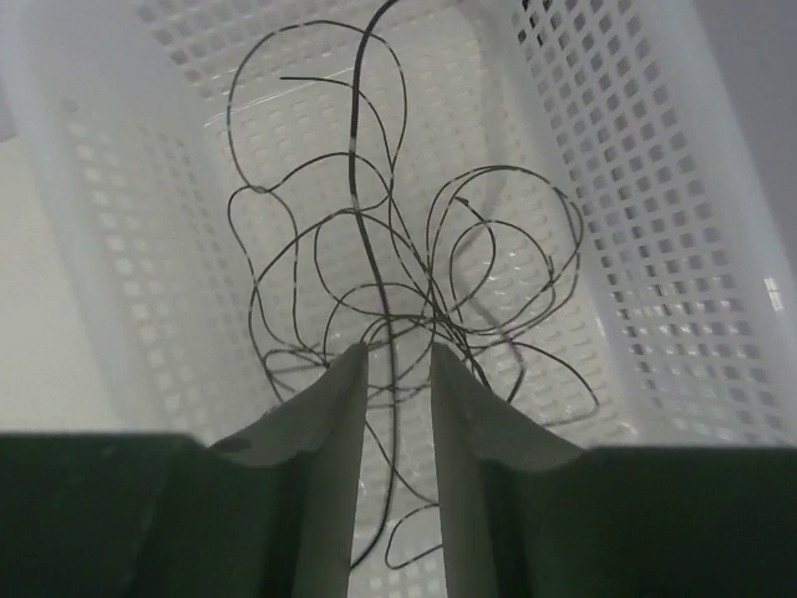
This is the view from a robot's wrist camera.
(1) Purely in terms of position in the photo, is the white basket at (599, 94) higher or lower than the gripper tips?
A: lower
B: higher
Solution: B
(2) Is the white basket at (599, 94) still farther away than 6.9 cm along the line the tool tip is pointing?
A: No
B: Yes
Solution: B
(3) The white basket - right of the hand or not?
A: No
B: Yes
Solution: B
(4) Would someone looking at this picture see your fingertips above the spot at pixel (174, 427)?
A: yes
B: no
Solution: A
